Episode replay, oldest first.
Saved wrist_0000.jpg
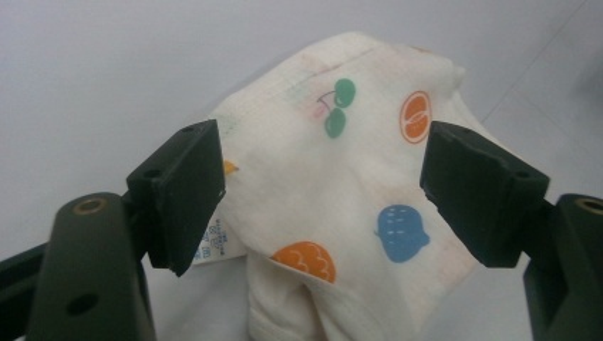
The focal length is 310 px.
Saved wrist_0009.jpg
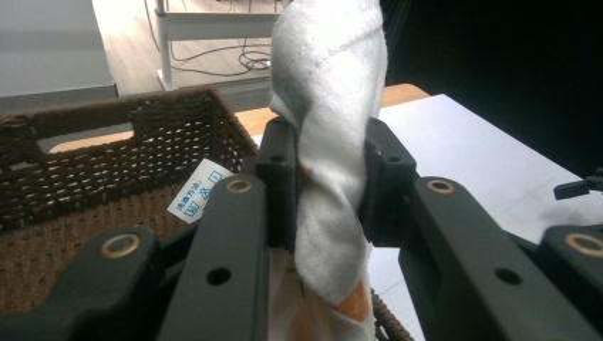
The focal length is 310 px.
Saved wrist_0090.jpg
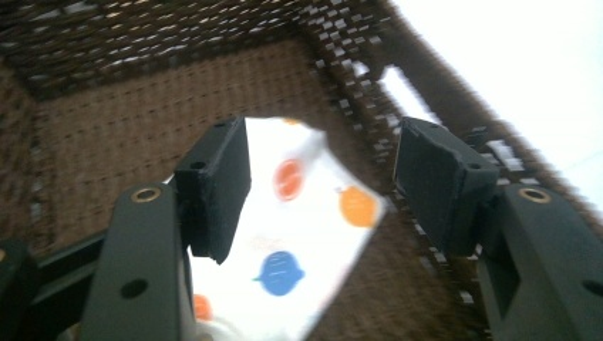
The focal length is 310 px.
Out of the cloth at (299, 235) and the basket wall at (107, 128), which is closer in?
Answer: the cloth
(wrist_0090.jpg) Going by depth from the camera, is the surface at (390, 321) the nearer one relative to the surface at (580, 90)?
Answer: yes
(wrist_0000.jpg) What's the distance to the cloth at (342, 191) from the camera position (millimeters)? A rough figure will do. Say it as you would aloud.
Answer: one hundred thirty-eight millimetres
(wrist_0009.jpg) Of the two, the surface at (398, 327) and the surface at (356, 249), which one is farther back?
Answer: the surface at (398, 327)
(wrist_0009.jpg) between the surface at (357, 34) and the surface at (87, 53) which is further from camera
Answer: the surface at (87, 53)
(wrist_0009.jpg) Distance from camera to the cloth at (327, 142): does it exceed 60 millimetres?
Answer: yes
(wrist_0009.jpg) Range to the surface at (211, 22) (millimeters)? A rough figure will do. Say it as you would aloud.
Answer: one thousand seven hundred sixty-three millimetres
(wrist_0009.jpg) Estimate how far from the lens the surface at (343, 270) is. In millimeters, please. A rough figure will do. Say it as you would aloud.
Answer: ninety-one millimetres
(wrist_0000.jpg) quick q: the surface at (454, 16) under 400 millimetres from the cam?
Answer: yes
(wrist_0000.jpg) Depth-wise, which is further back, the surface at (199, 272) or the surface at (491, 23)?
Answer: the surface at (491, 23)
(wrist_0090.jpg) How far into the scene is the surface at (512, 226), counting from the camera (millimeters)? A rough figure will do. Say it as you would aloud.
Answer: sixty-eight millimetres
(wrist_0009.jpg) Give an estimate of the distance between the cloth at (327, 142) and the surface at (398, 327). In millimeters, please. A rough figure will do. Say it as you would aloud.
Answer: one hundred fifty-four millimetres
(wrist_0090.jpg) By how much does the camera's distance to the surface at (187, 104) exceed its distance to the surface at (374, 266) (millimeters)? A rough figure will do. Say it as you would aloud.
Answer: fifty-five millimetres
